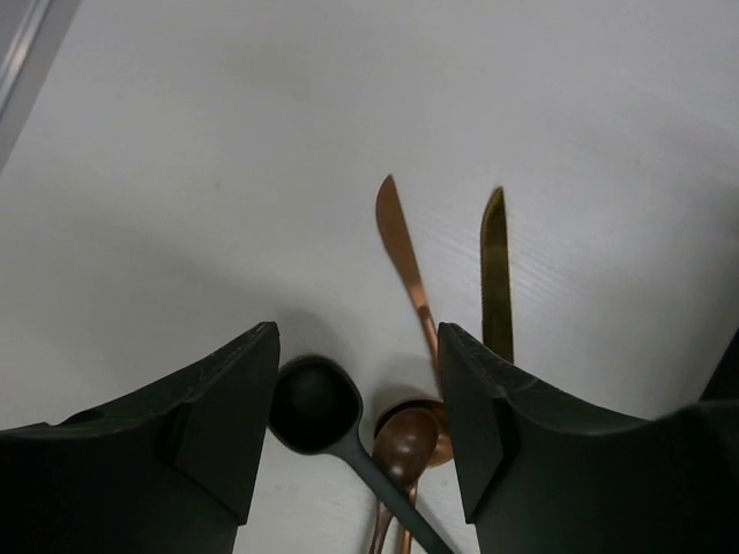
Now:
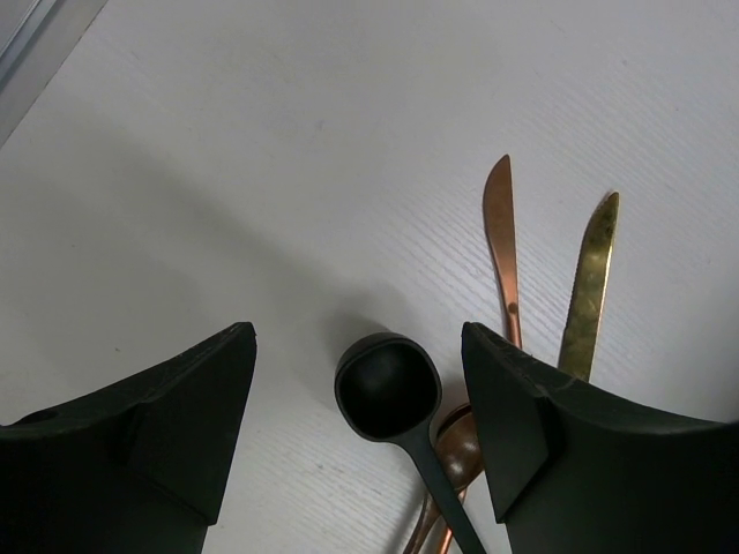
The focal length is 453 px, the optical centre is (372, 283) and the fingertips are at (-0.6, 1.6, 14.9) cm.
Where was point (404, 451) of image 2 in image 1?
[343, 461]
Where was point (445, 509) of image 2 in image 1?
[396, 511]
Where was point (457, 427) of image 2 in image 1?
[387, 431]
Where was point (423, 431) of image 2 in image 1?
[353, 440]
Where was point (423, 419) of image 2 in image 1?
[349, 429]
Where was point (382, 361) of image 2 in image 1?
[305, 381]
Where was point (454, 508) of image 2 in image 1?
[405, 509]
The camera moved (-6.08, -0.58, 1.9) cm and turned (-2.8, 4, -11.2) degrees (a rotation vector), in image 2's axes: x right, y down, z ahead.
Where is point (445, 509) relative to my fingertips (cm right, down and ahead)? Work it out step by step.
Match in image 1: (396, 511)
Lens distortion: small
Corrected for the turn = (396, 511) rotated by (2.8, -4, 11.2) degrees = (323, 482)
Parallax in x = 323 - 445 = -122 px
Pixels from centre = 323 - 372 = -49 px
Depth = (focal length × move right - pixels from centre × move ahead) / parallax = (453 × (-6.08) - (-49) × 1.9) / (-122) = (-2754.24 - (-93.1)) / (-122) = -2661.14 / (-122) = 21.8 cm
Right of the camera = (x - centre x) × depth / focal length = (445 - 372) × 21.8 / 453 = 3.5 cm
Down from the camera = (y - centre y) × depth / focal length = (509 - 283) × 21.8 / 453 = 10.9 cm
Offset = (right, down, depth) - fingertips = (3.5, 10.9, 21.8) - (-0.6, 1.6, 14.9) = (4.1, 9.3, 6.9) cm
Is that point where the fingertips would close? no
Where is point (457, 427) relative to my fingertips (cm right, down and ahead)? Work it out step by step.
Match in image 1: (387, 431)
Lens distortion: small
Corrected for the turn = (387, 431) rotated by (2.8, -4, 11.2) degrees = (329, 404)
Parallax in x = 329 - 457 = -128 px
Pixels from centre = 329 - 372 = -43 px
Depth = (focal length × move right - pixels from centre × move ahead) / parallax = (453 × (-6.08) - (-43) × 1.9) / (-128) = (-2754.24 - (-81.7)) / (-128) = -2672.54 / (-128) = 20.9 cm
Right of the camera = (x - centre x) × depth / focal length = (457 - 372) × 20.9 / 453 = 3.9 cm
Down from the camera = (y - centre y) × depth / focal length = (427 - 283) × 20.9 / 453 = 6.6 cm
Offset = (right, down, depth) - fingertips = (3.9, 6.6, 20.9) - (-0.6, 1.6, 14.9) = (4.5, 5.0, 6.0) cm
Is that point where the fingertips would close? no
